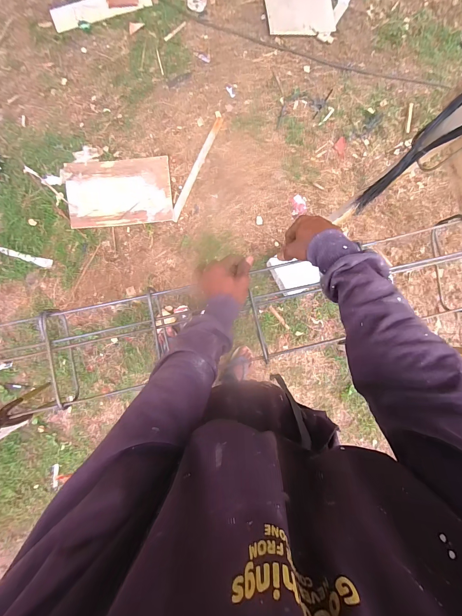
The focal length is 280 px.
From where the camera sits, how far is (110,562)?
0.21 meters

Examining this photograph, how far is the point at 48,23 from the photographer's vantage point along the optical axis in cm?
134.8

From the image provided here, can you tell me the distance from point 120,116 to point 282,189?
2.791 ft

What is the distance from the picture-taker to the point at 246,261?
52.3cm

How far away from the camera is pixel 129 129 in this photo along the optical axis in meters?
1.36

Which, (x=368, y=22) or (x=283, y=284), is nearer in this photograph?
(x=283, y=284)

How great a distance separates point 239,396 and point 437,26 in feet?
7.23

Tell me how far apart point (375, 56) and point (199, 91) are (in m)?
0.93

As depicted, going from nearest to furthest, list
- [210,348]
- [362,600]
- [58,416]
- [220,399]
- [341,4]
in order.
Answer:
[362,600]
[210,348]
[220,399]
[58,416]
[341,4]

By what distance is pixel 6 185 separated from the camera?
1.28 m

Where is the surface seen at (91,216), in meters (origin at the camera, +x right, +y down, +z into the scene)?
(-0.649, -0.425, 1.325)

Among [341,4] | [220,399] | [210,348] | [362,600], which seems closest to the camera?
[362,600]

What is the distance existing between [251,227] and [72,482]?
1.27m

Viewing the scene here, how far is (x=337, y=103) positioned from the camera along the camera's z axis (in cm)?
142.7

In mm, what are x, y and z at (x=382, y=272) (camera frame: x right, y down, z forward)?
(208, -49, 390)

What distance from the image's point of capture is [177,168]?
1354 mm

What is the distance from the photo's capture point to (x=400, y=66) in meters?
1.46

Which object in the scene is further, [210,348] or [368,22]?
[368,22]

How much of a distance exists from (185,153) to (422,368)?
139.1cm

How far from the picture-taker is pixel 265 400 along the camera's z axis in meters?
0.46

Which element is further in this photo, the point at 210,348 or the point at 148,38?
the point at 148,38

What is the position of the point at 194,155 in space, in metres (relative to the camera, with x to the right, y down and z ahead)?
(-0.173, -0.731, 1.367)

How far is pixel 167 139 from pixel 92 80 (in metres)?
0.45
